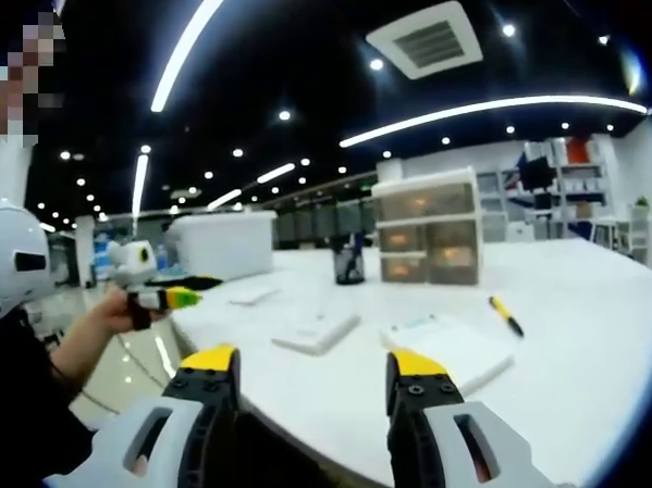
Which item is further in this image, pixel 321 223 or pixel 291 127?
pixel 321 223

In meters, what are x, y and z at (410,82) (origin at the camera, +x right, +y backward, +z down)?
(1.180, -2.417, -2.200)

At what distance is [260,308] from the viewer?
446 mm

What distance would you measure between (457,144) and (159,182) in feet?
23.337

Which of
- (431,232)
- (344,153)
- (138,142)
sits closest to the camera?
(431,232)

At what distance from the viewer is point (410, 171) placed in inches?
209.41

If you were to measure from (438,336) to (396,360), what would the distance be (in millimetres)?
161

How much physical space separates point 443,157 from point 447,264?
5466mm

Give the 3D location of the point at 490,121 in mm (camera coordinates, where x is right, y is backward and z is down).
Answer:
(3341, -3276, -2464)

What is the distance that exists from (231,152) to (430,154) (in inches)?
179.25

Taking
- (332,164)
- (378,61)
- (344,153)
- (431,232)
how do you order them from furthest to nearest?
(332,164) → (344,153) → (378,61) → (431,232)

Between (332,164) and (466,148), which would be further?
(332,164)

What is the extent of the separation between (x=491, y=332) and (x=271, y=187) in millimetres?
6021

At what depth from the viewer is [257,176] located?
17.507 feet

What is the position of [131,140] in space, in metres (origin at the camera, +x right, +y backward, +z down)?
(-3.155, -2.471, -1.710)

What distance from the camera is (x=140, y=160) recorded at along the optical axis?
3063 mm

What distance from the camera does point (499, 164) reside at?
12.569ft

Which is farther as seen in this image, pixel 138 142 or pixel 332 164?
pixel 332 164

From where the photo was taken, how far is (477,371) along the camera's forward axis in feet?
0.462

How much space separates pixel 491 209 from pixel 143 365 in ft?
19.798

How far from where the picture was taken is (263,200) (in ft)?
19.486

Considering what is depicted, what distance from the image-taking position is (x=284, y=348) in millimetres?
269

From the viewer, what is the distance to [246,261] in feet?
2.746
